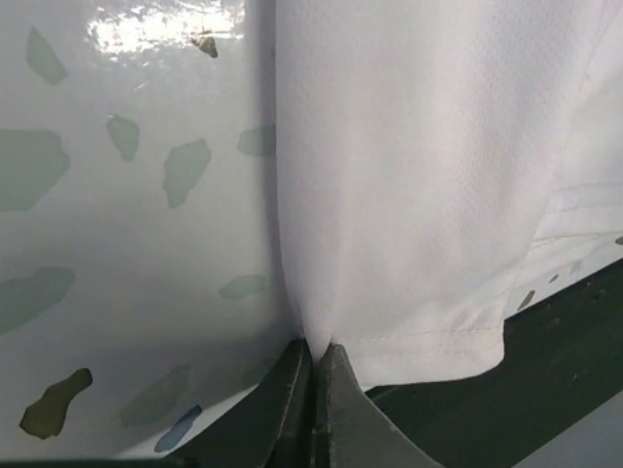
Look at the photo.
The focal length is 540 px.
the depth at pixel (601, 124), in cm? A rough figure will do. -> about 17 centimeters
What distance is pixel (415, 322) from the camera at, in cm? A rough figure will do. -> about 16 centimeters
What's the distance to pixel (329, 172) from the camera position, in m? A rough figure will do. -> about 0.12 meters
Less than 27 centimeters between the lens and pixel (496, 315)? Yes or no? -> yes
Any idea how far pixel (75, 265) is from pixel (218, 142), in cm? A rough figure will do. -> about 4 centimeters
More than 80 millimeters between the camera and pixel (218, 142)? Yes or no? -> yes
